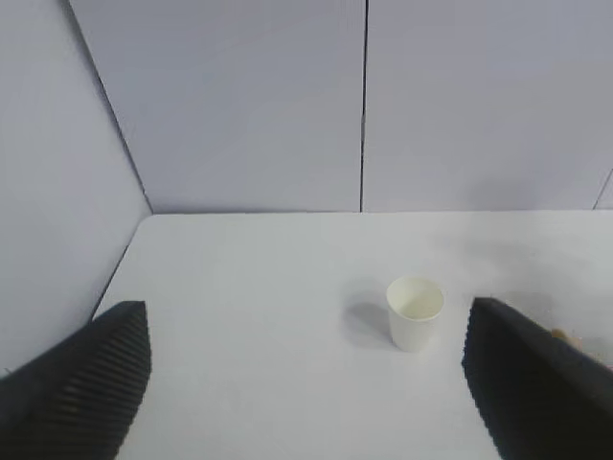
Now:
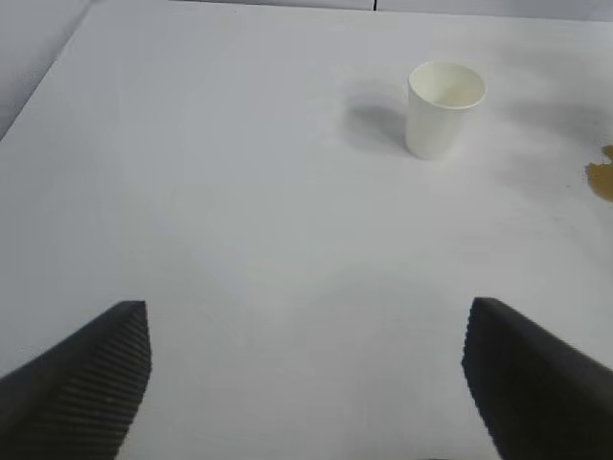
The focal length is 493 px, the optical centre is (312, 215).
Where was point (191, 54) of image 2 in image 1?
[218, 262]
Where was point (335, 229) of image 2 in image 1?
[338, 422]
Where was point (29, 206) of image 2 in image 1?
hidden
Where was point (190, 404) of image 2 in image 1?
out of view
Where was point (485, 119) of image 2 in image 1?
[453, 310]
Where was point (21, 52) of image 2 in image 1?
[89, 275]
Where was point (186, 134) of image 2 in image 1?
[217, 339]
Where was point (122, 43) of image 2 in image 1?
[164, 256]
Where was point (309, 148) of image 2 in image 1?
[314, 345]
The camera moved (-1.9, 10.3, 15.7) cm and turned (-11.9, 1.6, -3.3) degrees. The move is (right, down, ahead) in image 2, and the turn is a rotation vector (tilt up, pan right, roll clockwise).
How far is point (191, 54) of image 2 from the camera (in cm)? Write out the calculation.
In image 1: (218, 262)
Lens distortion: small
Without the rotation = (218, 262) rotated by (11.9, -1.6, 3.3) degrees = (204, 153)
Shift in y = 153 - 54 = 99 px
Pixels from centre = 153 - 215 = -62 px
Depth = (focal length * move down - pixels from centre * move ahead) / shift = (493 * 10.3 - (-62) * 15.7) / 99 = (5077.9 - (-973.4)) / 99 = 6051.3 / 99 = 61.1 cm
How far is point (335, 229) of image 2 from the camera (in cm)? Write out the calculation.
In image 1: (338, 422)
Lens distortion: small
Without the rotation = (338, 422) rotated by (11.9, -1.6, 3.3) degrees = (315, 310)
Shift in y = 310 - 229 = 81 px
Pixels from centre = 310 - 215 = 95 px
Depth = (focal length * move down - pixels from centre * move ahead) / shift = (493 * 10.3 - 95 * 15.7) / 81 = (5077.9 - 1491.5) / 81 = 3586.4 / 81 = 44.3 cm
